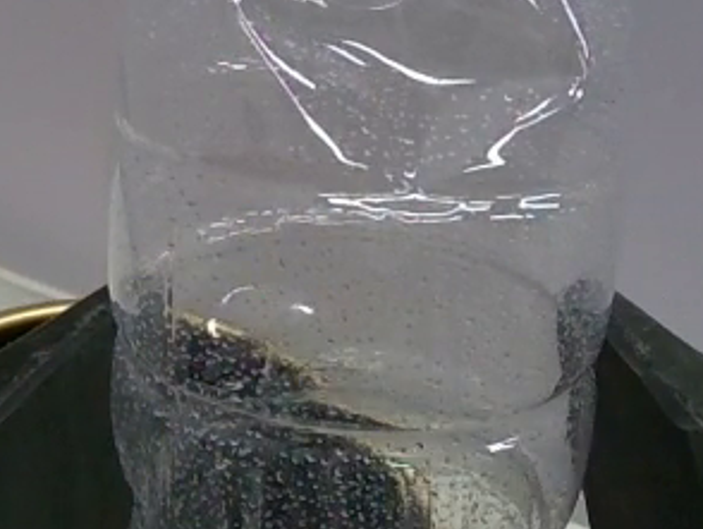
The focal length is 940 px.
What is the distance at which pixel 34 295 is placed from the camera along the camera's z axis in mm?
633

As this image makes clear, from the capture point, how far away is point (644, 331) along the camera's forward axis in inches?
4.69

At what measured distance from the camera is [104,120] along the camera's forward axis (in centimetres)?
53.5

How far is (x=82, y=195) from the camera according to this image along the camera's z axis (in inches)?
22.64

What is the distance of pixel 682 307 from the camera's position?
24.66 inches

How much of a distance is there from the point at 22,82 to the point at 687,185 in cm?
38.8

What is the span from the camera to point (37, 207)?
1.918 feet

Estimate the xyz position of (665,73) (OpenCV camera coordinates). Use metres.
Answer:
(0.172, -0.104, 0.496)

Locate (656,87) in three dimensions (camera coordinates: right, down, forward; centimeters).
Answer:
(16.8, -9.8, 50.2)

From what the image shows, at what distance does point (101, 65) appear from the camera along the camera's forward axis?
0.508m

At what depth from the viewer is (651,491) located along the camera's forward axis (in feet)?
0.335

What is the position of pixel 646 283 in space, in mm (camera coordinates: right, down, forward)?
(195, 12, 611)

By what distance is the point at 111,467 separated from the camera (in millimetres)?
127
